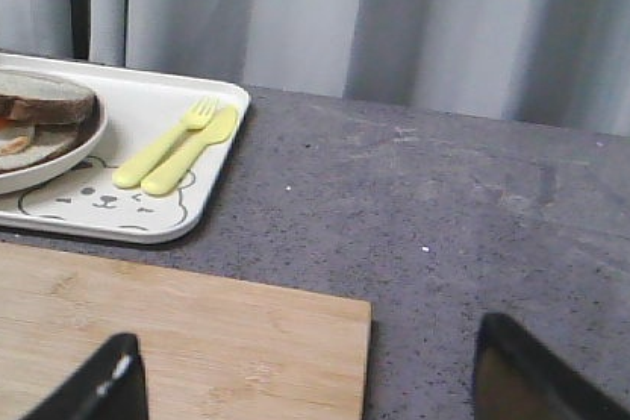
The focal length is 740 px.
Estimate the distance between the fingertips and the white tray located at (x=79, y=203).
434 mm

